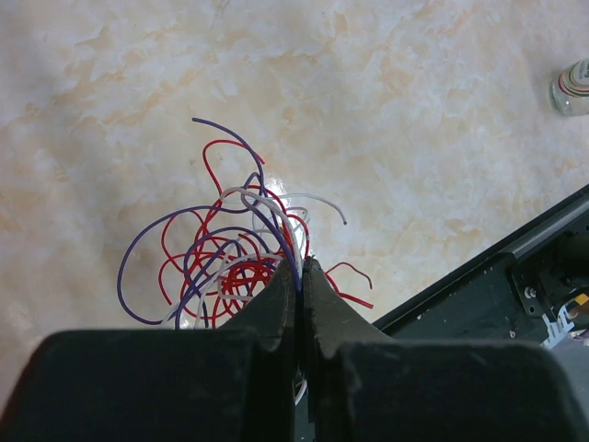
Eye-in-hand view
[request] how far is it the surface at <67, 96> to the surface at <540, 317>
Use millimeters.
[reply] 521mm
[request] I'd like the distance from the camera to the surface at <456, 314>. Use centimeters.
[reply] 37.7cm
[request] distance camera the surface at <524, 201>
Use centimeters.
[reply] 43.1cm
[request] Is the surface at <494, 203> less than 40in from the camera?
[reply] Yep
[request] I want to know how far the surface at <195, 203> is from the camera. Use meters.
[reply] 0.287m
